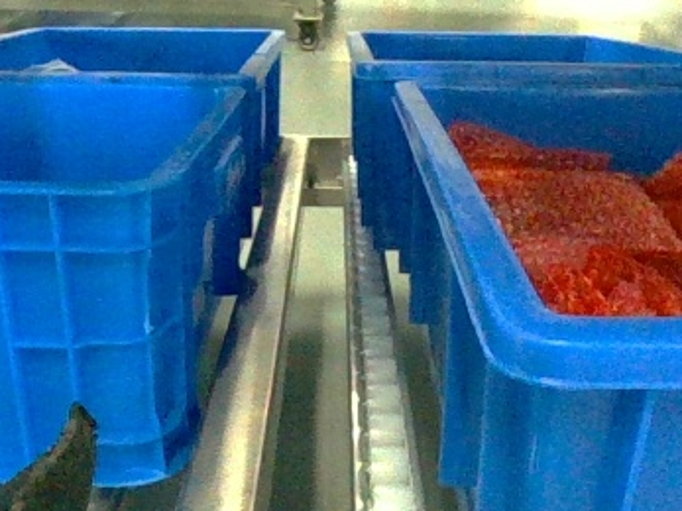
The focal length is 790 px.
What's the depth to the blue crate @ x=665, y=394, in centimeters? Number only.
22.2
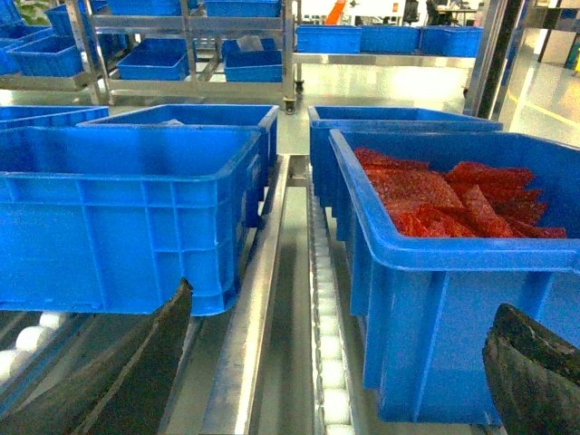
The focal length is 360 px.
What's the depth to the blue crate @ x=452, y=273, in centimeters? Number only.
22.1
